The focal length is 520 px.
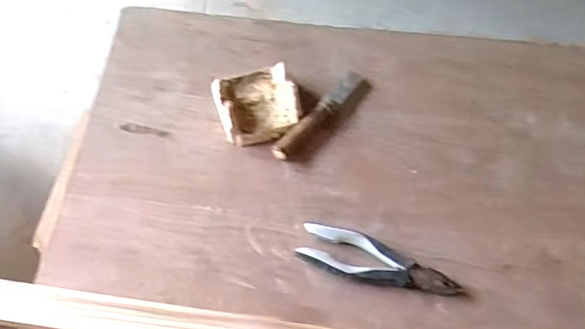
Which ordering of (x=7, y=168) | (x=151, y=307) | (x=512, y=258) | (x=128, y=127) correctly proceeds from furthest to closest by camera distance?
1. (x=7, y=168)
2. (x=128, y=127)
3. (x=512, y=258)
4. (x=151, y=307)

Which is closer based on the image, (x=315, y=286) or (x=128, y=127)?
(x=315, y=286)

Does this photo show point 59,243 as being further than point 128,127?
No

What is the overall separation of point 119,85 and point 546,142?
0.617 metres

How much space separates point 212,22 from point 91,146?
271mm

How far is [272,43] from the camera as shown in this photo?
810 millimetres

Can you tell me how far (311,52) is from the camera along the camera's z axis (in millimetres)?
805

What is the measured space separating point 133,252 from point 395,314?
1.102 feet

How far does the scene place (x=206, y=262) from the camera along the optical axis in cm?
65.6

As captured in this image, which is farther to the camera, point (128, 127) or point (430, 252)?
point (128, 127)

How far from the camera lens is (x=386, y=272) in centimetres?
63.7

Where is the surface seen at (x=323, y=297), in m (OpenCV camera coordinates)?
(0.037, 0.161, 0.634)

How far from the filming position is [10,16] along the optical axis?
169.3 cm

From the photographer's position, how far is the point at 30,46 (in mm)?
1665

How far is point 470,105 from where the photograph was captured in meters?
0.761

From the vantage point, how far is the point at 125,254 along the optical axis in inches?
26.02

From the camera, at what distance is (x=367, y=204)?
69.2cm

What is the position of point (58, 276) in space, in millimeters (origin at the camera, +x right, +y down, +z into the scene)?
(-284, 137, 636)

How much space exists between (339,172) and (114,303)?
1.076ft

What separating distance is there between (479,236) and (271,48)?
408mm

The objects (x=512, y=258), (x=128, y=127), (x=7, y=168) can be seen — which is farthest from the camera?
(x=7, y=168)

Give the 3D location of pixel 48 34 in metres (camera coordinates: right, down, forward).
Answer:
(-0.789, -0.422, 1.689)

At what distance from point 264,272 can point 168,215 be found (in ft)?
0.490
